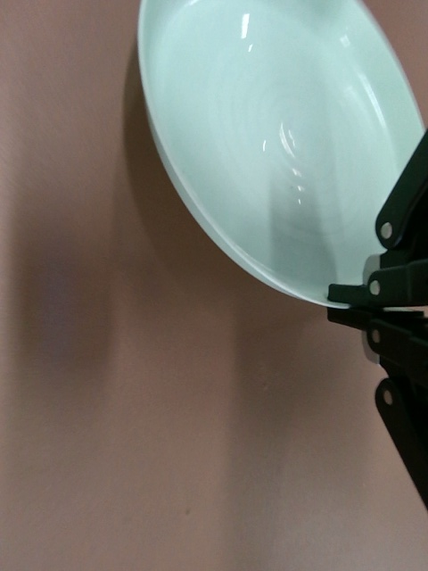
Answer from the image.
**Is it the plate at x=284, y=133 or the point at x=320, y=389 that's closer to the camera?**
plate at x=284, y=133

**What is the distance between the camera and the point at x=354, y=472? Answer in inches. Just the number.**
9.5

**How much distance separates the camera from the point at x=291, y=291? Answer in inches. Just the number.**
5.9

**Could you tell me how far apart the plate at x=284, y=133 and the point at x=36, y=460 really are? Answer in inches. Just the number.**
7.4

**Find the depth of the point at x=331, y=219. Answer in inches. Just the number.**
7.2

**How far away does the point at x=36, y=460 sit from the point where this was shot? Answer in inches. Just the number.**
5.4

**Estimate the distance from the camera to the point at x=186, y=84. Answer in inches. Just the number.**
5.9

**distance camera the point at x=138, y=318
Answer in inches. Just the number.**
6.2

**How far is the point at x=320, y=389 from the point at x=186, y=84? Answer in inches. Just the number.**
7.4

